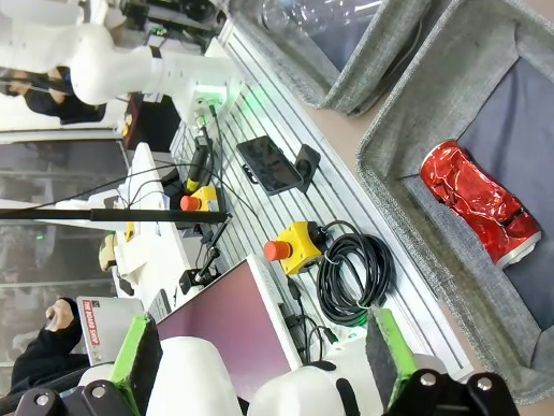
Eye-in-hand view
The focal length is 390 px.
[request] distance camera point (31, 318)
(Unit: cm)
[reply] 240.1 centimetres
[request] distance camera point (272, 358)
(Unit: cm)
[reply] 73.5 centimetres
[request] distance camera point (54, 234)
(Unit: cm)
[reply] 289.9 centimetres
